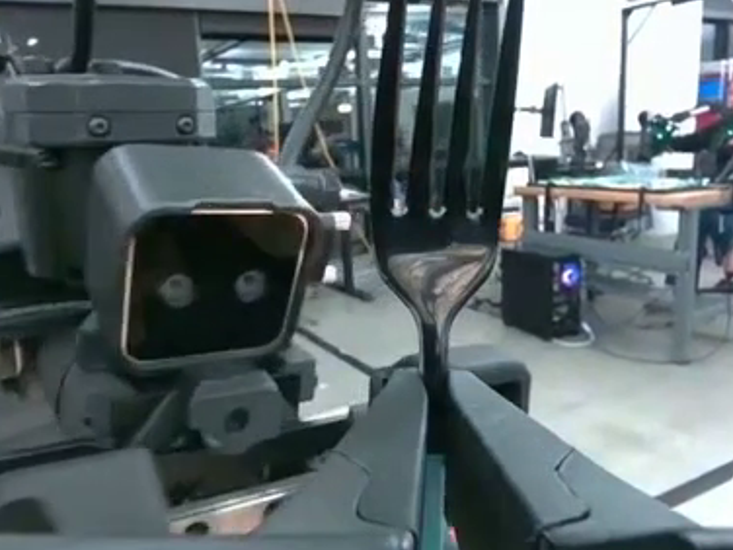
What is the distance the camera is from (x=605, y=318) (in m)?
3.77

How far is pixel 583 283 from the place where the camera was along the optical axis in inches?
139.95

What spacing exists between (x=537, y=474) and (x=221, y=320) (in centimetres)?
10.4

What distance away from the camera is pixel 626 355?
3.18 m

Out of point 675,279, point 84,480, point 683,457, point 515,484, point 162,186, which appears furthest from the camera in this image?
point 675,279

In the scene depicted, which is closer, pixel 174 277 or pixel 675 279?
pixel 174 277

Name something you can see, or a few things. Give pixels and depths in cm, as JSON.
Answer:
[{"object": "blue-handled fork", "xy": [437, 258], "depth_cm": 10.7}]

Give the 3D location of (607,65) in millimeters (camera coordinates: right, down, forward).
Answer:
(1639, -1422, 4277)

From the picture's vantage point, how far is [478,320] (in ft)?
12.96

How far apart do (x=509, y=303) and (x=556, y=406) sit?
44.07 inches

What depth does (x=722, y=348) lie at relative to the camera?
315.0 centimetres

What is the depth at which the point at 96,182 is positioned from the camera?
6.30 inches

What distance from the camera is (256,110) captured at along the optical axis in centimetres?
491.8

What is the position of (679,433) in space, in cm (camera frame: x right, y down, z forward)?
(119.8, 60.7, 235.7)

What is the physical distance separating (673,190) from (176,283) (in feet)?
10.80

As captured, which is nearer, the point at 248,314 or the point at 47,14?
the point at 248,314

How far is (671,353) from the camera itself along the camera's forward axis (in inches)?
124.04

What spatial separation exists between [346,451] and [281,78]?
201.55 inches
